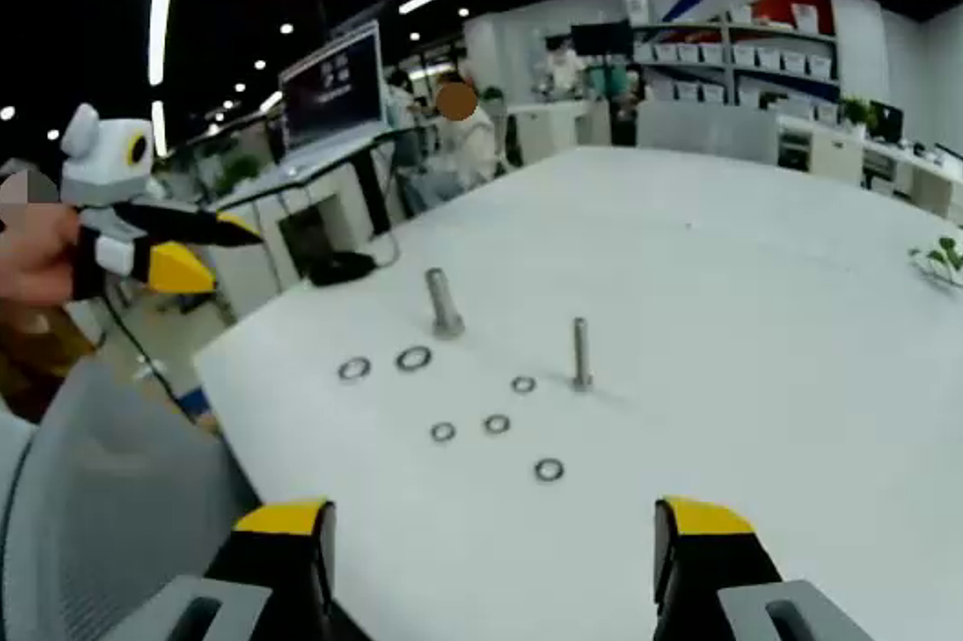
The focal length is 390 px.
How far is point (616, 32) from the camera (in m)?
2.61
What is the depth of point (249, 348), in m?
0.45
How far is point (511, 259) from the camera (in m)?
0.50
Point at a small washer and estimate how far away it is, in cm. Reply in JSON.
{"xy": [548, 471], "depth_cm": 23.5}
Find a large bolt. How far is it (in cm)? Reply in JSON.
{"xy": [447, 321], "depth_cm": 37.1}
